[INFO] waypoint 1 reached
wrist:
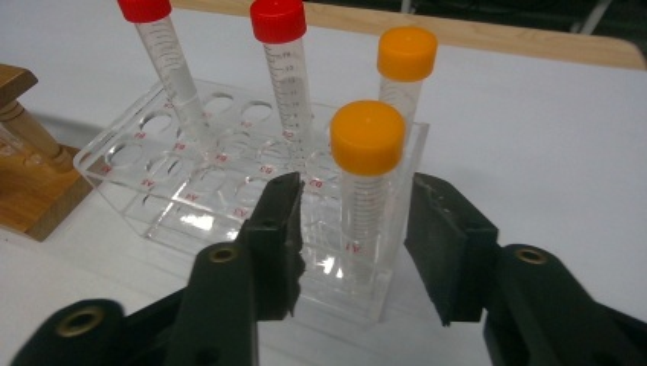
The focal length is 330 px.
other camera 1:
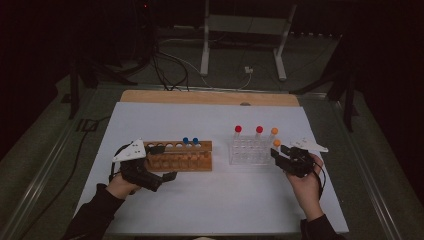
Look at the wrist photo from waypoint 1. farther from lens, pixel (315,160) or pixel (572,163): pixel (572,163)
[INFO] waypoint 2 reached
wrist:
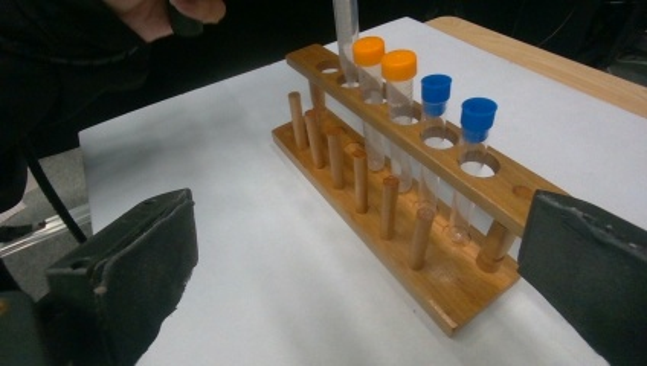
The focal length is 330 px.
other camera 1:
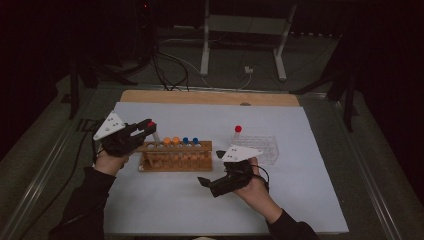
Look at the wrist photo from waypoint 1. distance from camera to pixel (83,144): 27.1 cm
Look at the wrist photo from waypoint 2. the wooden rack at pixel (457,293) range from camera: 20.7 cm
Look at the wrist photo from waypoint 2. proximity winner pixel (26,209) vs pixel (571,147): pixel (571,147)
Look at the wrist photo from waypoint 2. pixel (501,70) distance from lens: 40.6 cm
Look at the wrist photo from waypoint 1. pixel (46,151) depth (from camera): 21.5 cm
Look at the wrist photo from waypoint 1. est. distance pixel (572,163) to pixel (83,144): 37.5 cm
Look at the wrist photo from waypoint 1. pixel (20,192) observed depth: 22.0 cm
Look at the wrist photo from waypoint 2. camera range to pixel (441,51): 45.3 cm
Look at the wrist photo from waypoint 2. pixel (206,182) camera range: 31.8 cm
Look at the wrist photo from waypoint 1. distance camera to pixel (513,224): 20.4 cm
